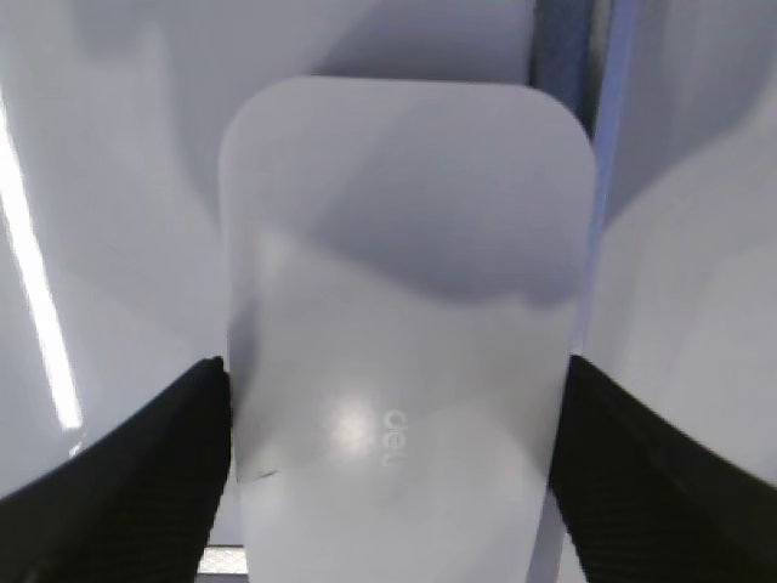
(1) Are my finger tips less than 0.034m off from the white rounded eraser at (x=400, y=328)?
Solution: Yep.
